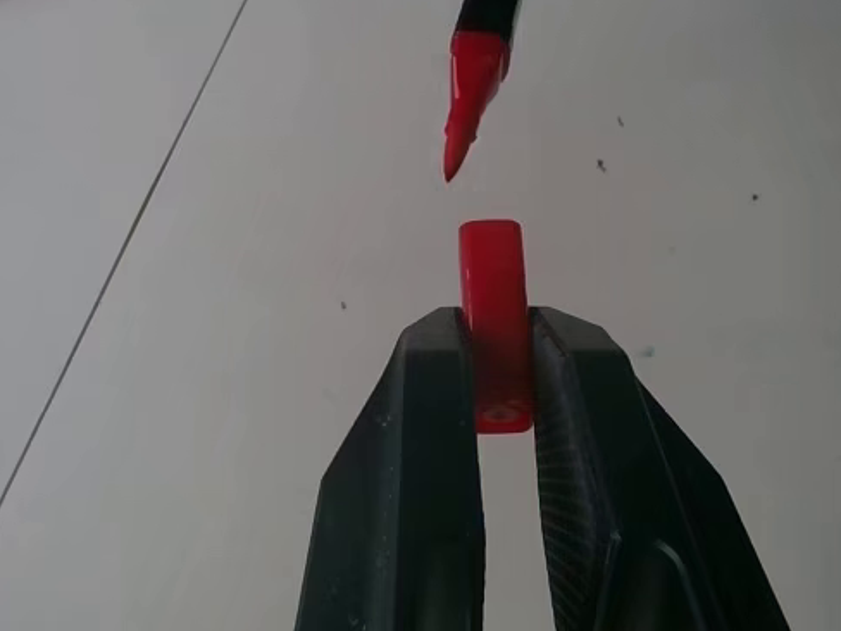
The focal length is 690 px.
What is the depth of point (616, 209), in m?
0.21
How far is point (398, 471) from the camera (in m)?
0.06
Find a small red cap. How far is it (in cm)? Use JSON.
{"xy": [493, 278], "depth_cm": 10.1}
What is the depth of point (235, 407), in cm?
19.7
